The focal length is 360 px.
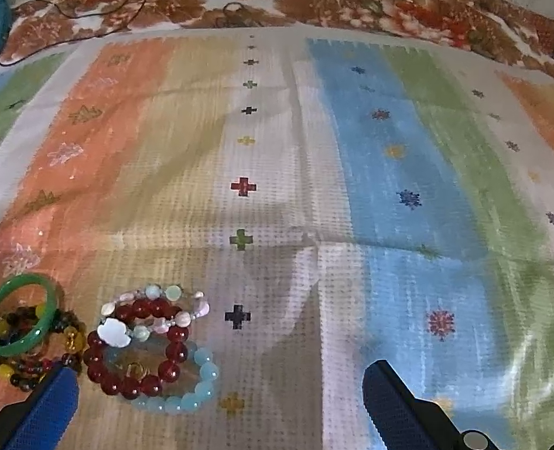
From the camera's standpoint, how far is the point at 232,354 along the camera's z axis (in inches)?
8.22

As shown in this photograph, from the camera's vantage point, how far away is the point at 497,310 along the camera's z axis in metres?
0.23

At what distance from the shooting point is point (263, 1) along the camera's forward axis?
0.58 m

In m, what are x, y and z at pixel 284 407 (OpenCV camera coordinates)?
(0.007, 0.103, 0.187)

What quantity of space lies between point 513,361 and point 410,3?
2.217 feet

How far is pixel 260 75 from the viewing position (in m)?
0.42

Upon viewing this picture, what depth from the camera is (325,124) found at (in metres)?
0.35

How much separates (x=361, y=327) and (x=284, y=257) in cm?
7.0

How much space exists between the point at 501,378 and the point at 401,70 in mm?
414

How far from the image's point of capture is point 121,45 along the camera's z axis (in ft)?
1.59

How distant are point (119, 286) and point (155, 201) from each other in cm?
7.8

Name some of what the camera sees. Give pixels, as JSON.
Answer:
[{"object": "red bracelet", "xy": [133, 355]}, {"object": "bangle", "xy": [22, 320]}, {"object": "pale blue bracelet", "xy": [195, 396]}]

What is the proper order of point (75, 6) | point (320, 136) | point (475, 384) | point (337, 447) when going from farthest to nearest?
point (75, 6)
point (320, 136)
point (475, 384)
point (337, 447)

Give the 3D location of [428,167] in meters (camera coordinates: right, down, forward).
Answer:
(0.147, -0.058, 0.326)

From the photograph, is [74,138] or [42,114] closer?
[74,138]

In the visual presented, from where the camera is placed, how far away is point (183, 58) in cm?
44.8

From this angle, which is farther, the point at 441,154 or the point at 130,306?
the point at 441,154

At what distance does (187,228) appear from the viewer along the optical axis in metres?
0.26
